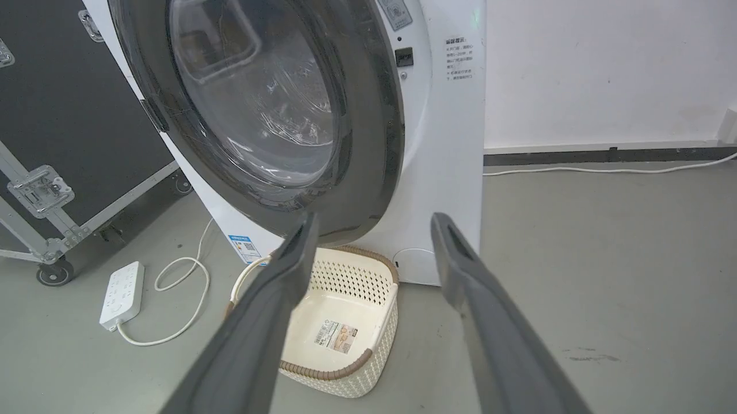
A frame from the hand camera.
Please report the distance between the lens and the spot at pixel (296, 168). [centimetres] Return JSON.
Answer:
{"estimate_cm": 50}
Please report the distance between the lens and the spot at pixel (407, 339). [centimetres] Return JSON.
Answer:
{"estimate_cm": 56}
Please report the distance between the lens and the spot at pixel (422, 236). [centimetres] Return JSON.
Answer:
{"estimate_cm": 52}
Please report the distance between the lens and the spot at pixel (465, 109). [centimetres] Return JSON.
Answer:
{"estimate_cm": 36}
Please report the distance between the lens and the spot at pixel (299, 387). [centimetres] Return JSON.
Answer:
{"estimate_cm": 53}
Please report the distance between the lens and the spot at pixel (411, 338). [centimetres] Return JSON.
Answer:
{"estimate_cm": 56}
